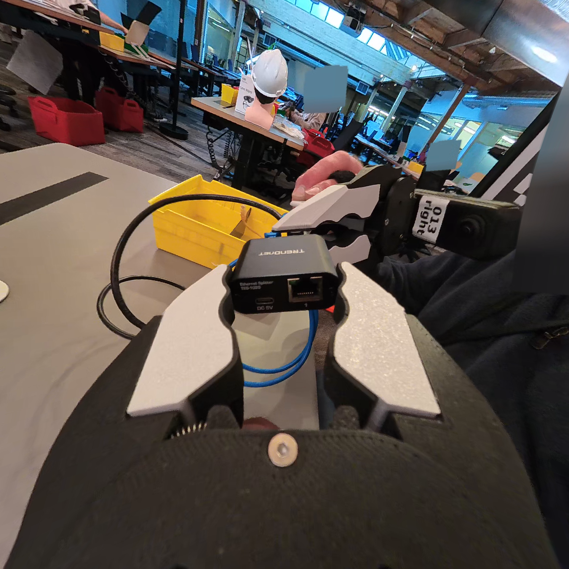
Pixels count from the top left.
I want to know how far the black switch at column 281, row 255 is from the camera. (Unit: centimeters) Along the camera's viewing axis, the black switch at column 281, row 255 is 12.8cm out.
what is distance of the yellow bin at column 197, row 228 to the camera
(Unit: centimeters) The z-distance from the camera to the yellow bin at column 197, row 228 is 43.6cm.
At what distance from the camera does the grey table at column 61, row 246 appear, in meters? The grey table at column 61, row 246 is at a depth of 0.413m.
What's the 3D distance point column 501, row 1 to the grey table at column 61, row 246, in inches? Measured in 3D, the distance from point column 501, row 1 to the grey table at column 61, row 246 is 209.3in.
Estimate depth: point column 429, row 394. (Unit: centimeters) Looking through the camera, point column 429, row 394 is about 6.3cm away.
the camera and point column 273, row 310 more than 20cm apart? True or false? False.
